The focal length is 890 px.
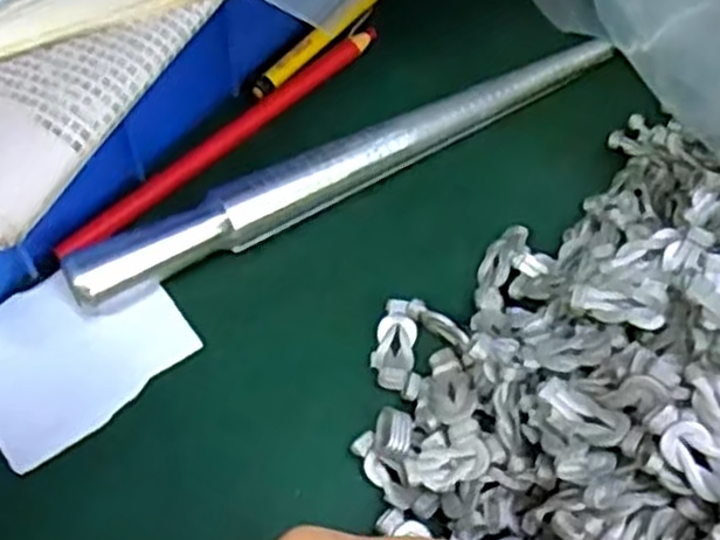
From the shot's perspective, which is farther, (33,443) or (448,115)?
(448,115)

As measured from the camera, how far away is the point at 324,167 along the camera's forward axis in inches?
13.08

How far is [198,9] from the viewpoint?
264mm

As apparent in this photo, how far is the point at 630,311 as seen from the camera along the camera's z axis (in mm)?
284

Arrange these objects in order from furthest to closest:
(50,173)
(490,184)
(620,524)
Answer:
1. (490,184)
2. (620,524)
3. (50,173)

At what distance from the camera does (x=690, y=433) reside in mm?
251

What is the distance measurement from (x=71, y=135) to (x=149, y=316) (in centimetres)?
9.7

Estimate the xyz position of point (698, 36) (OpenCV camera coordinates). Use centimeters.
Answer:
(11.6, -8.0, 31.1)

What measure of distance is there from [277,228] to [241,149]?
0.05 metres

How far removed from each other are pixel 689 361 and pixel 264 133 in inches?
7.52

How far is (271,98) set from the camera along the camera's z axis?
36.6 centimetres

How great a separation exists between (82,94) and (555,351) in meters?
0.17

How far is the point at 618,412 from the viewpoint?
0.880 feet

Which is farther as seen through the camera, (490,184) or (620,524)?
(490,184)

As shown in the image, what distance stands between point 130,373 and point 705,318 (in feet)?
0.61

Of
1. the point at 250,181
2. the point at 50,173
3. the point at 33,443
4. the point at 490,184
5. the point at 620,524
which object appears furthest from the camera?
the point at 490,184

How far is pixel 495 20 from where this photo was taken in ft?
1.35

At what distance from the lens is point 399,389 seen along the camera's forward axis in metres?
0.31

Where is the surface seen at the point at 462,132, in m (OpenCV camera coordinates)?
(0.041, -0.055, 0.360)

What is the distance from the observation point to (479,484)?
11.14 inches

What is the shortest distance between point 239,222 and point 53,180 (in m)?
0.10

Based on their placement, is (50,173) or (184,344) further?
(184,344)

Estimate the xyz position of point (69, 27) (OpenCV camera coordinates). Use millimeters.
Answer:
(-85, -71, 255)
